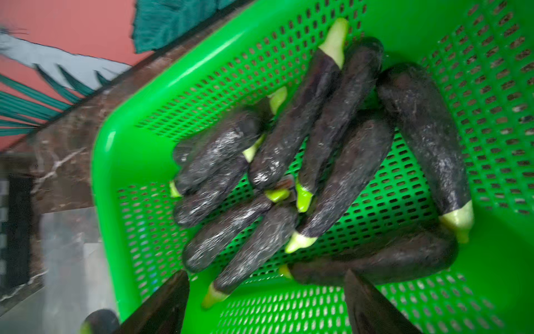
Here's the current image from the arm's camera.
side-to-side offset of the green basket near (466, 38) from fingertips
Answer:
It comes to 14.8 centimetres to the right.
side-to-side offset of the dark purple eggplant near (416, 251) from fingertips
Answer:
It comes to 12.4 centimetres to the right.
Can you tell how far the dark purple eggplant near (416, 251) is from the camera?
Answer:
It's 15.4 centimetres away.
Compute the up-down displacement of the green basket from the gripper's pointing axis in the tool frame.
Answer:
Estimate: 10.8 centimetres up.
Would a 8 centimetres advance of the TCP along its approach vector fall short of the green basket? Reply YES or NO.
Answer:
YES
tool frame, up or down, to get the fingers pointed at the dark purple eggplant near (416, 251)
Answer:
Go down.
